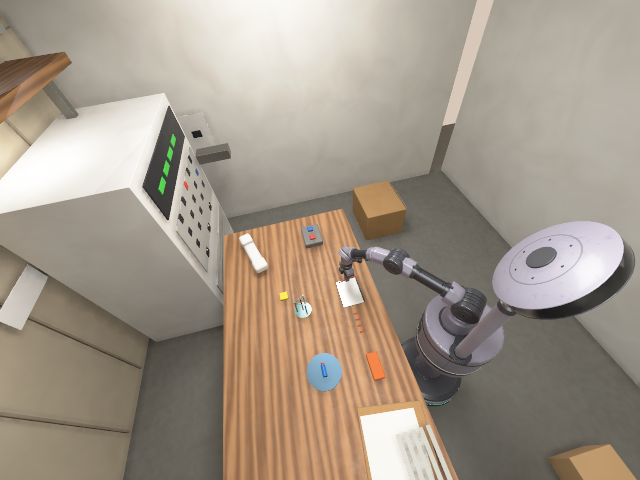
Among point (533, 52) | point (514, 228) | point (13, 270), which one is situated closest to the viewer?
point (13, 270)

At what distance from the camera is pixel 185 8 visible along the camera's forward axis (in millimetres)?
1813

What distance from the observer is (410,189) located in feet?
10.840

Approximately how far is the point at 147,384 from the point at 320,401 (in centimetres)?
162.9

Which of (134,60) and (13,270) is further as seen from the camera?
(134,60)

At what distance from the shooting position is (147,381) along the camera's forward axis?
212.0cm

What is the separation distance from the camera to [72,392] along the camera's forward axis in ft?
5.055

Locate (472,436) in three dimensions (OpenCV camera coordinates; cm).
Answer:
(99.1, 127.7, 173.4)

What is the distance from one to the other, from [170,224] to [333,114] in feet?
6.028

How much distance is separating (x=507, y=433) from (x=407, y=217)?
6.532 feet

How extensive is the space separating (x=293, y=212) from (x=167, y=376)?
2.002 metres

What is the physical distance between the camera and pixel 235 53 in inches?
81.09

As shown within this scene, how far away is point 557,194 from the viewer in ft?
6.794

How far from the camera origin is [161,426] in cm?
191.5

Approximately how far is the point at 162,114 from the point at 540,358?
3.221 meters

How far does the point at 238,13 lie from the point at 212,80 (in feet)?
1.656

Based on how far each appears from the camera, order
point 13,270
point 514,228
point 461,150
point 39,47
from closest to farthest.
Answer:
point 13,270, point 39,47, point 514,228, point 461,150

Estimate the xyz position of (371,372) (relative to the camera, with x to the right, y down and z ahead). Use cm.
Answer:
(25.9, 66.7, 134.4)

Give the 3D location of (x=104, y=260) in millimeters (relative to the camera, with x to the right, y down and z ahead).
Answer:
(-1215, 116, 1504)

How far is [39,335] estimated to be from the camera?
4.701 feet

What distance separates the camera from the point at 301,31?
80.81 inches

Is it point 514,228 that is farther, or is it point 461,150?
point 461,150

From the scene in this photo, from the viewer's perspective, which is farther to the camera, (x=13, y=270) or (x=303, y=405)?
(x=13, y=270)
